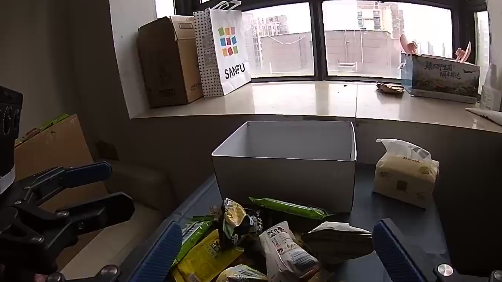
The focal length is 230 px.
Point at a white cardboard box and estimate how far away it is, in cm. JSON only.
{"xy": [301, 162], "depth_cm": 41.3}
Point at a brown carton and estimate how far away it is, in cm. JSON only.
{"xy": [166, 41], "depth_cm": 78.3}
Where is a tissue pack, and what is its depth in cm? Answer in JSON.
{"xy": [406, 173], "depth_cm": 40.9}
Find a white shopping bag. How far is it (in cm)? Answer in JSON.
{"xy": [224, 66], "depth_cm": 94.7}
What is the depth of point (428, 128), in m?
0.49
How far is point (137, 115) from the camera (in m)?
0.90
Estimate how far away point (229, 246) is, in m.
0.33
